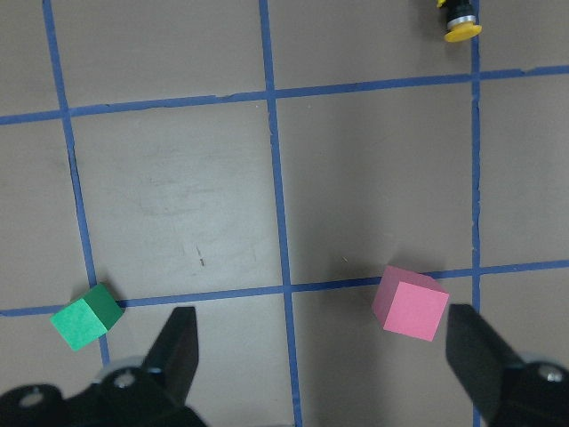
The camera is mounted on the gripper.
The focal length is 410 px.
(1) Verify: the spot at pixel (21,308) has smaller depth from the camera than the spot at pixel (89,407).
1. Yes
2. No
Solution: 2. No
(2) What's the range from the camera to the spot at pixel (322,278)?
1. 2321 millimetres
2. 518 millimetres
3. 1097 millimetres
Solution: 2. 518 millimetres
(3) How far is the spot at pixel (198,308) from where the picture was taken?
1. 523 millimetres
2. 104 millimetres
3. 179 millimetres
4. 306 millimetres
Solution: 1. 523 millimetres
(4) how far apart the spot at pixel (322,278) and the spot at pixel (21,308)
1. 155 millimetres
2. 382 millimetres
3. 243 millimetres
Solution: 2. 382 millimetres
